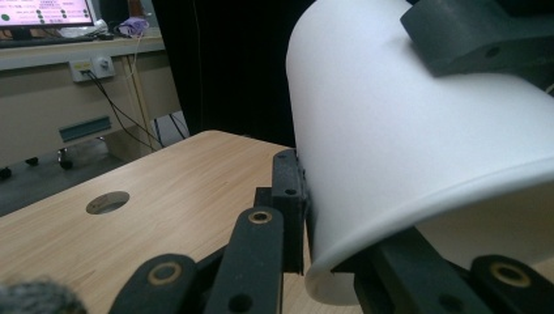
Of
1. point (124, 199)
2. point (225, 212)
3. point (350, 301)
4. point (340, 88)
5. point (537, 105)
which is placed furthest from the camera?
point (124, 199)

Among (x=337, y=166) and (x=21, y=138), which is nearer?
(x=337, y=166)

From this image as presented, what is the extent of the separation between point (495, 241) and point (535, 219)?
2.2 centimetres

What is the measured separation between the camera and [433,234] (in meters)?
0.144

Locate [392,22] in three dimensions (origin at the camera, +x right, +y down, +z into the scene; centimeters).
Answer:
(3.5, -4.0, 8.5)

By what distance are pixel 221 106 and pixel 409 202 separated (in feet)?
4.589

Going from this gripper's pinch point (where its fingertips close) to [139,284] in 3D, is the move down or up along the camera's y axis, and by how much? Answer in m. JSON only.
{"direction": "down", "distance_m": 0.017}

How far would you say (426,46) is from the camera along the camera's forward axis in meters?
0.065

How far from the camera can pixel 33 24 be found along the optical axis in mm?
1321

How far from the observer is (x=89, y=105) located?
1.285 m

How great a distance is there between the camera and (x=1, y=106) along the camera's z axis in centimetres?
106.1

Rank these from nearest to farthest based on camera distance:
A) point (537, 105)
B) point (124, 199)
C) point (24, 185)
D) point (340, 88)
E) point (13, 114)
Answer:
point (537, 105) < point (340, 88) < point (124, 199) < point (13, 114) < point (24, 185)

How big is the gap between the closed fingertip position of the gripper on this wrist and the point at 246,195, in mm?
249

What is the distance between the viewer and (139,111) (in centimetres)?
146.9

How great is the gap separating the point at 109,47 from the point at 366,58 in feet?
4.897

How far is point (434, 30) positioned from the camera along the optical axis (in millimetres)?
65

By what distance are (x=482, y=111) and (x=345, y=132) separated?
0.030 metres

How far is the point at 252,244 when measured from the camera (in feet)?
0.207

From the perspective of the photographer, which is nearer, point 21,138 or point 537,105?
point 537,105

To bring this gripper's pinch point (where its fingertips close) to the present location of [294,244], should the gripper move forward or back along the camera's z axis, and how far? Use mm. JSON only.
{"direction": "back", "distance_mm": 34}

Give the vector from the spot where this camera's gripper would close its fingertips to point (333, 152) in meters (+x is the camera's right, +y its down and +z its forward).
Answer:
(0.006, -0.009, -0.035)

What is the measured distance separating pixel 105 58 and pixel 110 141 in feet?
2.401

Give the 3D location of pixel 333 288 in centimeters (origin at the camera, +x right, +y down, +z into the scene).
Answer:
(1.9, 4.4, 9.5)

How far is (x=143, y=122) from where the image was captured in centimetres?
150.2

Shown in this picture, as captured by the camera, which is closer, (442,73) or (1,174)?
(442,73)

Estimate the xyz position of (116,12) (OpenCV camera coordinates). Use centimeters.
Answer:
(-87.2, -78.6, 152.8)

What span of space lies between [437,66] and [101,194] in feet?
1.370
